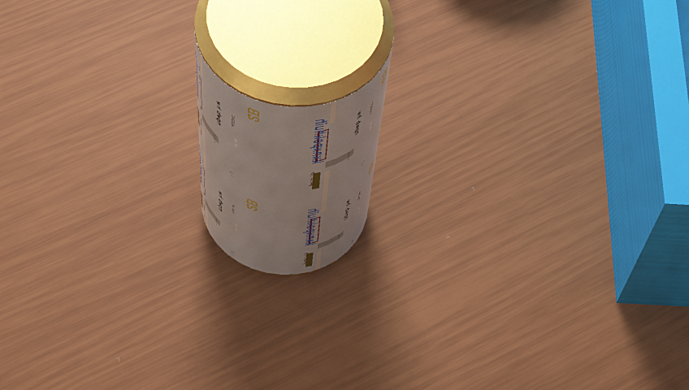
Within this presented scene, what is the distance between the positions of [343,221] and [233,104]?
3.36 inches

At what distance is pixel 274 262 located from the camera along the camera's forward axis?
0.54 m

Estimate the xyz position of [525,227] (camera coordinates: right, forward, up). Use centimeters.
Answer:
(7.3, 57.6, -1.3)

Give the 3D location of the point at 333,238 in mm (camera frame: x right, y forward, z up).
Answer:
(-4, 539, -16)

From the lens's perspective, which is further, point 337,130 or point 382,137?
point 382,137

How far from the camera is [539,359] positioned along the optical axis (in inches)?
21.47

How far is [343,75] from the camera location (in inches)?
18.03

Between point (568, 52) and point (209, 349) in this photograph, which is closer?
point (209, 349)

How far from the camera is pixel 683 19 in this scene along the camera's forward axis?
63.4 cm

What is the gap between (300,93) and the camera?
455 millimetres

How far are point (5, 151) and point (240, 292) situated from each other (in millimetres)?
115

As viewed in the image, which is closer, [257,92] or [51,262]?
[257,92]

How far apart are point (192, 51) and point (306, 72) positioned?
164 millimetres

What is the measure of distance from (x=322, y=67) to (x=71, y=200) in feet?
0.51

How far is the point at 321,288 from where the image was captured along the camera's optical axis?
55.5 cm

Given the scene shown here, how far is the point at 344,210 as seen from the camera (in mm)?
526

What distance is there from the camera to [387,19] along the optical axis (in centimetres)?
47.3
